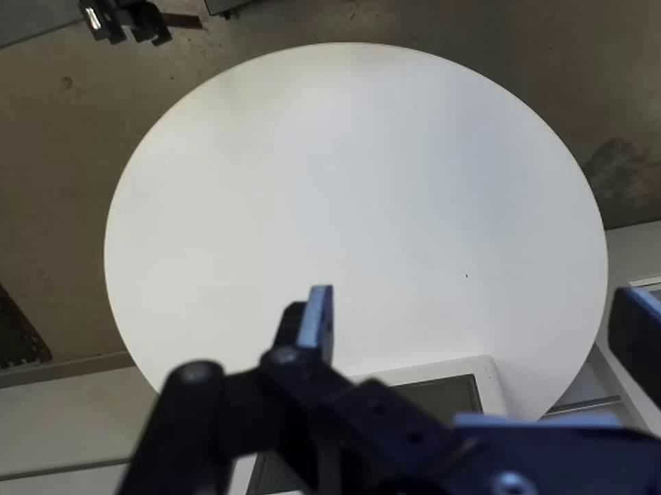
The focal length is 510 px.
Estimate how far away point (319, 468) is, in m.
0.10
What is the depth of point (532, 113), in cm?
78.6
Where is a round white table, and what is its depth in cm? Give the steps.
Position in the image: (345, 192)
Edge pixels: (110, 206), (605, 242)
Size in pixels = √((605 − 110)² + (242 − 206)²) = 496 px
Physical size ≈ 86.1 cm
Distance from the camera = focal length × physical size ÷ size in pixels = 510 × 86.1 ÷ 496 = 88.5 cm
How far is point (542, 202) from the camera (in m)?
0.85
